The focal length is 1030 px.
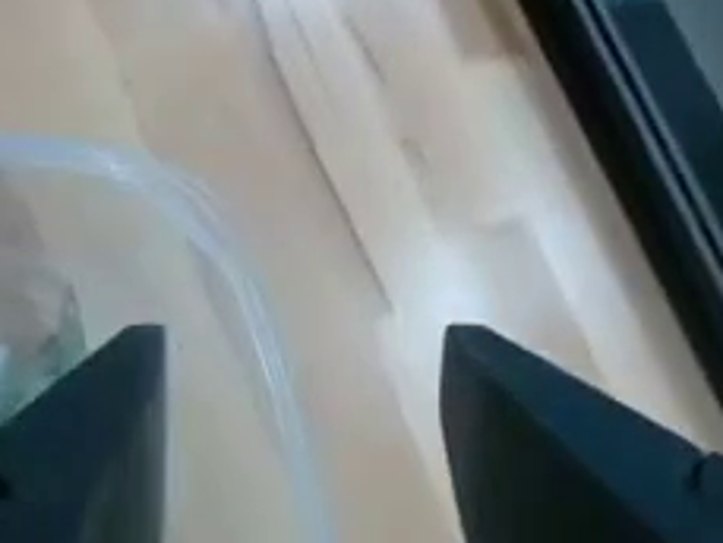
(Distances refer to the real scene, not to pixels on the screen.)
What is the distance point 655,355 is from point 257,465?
16.8 cm

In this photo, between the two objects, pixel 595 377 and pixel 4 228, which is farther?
pixel 595 377

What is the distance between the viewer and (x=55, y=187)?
23.2 centimetres

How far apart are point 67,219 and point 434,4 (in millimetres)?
170

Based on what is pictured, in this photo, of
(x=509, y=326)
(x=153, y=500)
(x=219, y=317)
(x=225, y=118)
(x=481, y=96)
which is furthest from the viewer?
(x=481, y=96)

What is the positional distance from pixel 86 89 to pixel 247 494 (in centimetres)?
10.5

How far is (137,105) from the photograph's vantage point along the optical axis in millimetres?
256

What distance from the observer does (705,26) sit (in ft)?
7.92

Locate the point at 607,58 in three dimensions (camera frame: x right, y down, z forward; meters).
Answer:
(0.086, -0.076, 0.374)

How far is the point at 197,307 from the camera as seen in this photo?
24.7 cm

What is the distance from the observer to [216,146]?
269mm

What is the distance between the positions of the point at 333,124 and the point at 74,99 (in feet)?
0.27

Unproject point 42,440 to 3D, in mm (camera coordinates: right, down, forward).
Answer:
(-24, 13, 77)

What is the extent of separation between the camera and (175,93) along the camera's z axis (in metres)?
0.27

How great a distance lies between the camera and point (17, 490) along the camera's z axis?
6.9 centimetres

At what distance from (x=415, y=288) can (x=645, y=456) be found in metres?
0.21

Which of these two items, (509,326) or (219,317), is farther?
(509,326)

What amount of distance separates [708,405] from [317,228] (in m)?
0.16

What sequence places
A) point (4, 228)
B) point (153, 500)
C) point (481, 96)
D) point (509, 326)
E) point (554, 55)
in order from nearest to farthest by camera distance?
point (153, 500) < point (4, 228) < point (509, 326) < point (481, 96) < point (554, 55)

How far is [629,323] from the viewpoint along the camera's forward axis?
13.98 inches

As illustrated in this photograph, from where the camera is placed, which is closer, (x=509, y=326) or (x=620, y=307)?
(x=509, y=326)

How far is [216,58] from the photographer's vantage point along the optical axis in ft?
0.92

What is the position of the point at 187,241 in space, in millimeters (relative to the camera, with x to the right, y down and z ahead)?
(-43, -8, 252)
